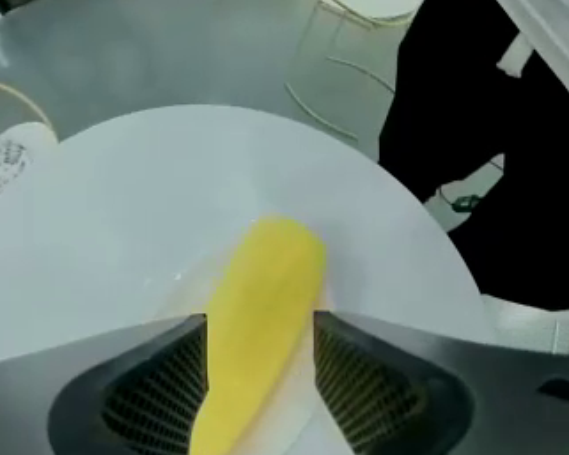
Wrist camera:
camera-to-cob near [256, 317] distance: 164 mm.
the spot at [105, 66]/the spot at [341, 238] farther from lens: The spot at [105, 66].
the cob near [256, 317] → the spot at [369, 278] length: 87 mm.
